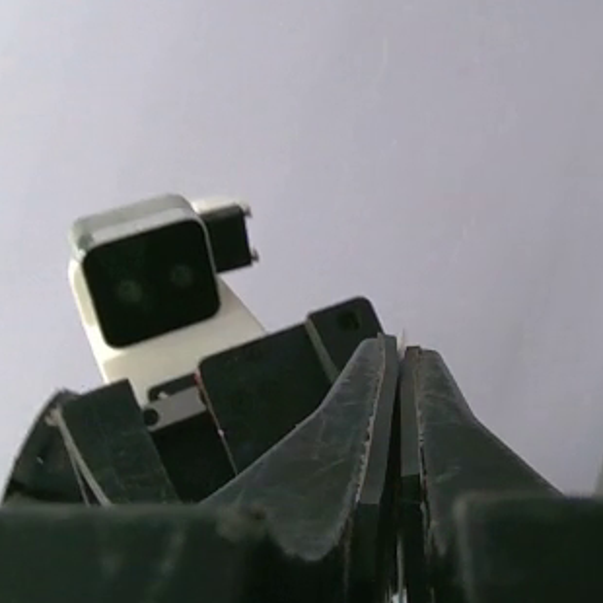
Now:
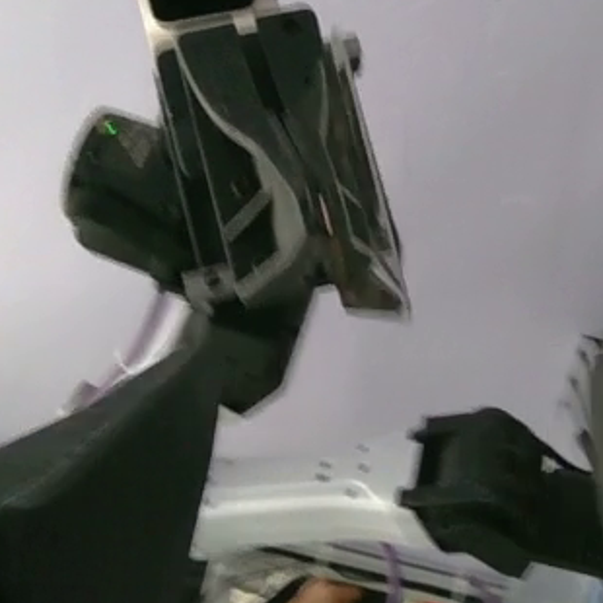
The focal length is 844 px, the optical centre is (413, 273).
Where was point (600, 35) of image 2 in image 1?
[555, 275]
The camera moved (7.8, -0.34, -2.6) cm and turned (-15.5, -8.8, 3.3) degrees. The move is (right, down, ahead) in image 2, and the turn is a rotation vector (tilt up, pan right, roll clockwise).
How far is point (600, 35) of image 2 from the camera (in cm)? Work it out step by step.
In image 1: (555, 275)
Lens distortion: small
Without the rotation = (555, 275) rotated by (15.5, 8.8, -3.3) degrees = (695, 23)
Parallax in x = 695 - 600 = 95 px
Pixels from centre = 695 - 413 = 282 px
Depth = (focal length · move right - pixels from centre · move ahead) / parallax = (844 · 7.8 - 282 · (-2.6)) / 95 = (6583.2 - (-733.2)) / 95 = 7316.4 / 95 = 77.0 cm
